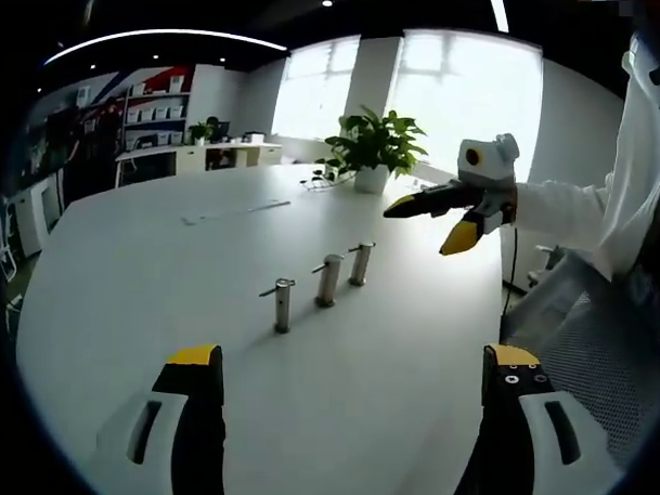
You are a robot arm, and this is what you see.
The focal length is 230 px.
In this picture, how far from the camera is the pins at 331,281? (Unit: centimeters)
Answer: 26.4 cm, roughly.
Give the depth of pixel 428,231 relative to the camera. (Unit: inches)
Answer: About 23.8 in from the camera.
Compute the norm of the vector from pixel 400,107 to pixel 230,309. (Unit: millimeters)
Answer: Estimated: 2840 mm.
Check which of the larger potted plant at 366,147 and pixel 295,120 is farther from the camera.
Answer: Pixel 295,120, it's more distant.
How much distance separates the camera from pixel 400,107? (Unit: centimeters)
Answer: Roughly 228.6 cm from the viewpoint.
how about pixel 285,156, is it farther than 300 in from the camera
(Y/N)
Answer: N.
